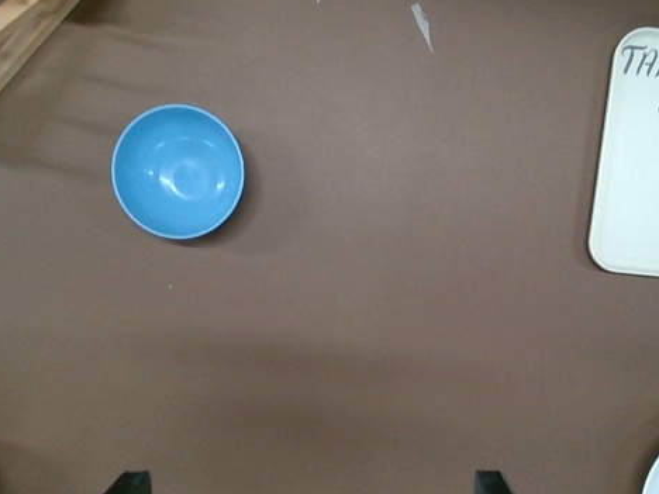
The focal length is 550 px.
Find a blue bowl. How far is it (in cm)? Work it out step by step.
Position in the image: (178, 172)
Opposite edges: (130, 124), (224, 219)
Span in the image = √((224 − 130)² + (219 − 124)²) = 134 px
True span ≈ 13.1 cm
Depth = focal length × true span ÷ span in the image = 550 × 13.1 ÷ 134 = 53.8 cm
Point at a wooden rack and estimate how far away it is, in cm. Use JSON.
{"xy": [2, 38], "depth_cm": 53.8}
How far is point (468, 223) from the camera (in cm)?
60.5
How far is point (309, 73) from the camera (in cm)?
59.1
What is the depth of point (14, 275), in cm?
61.0
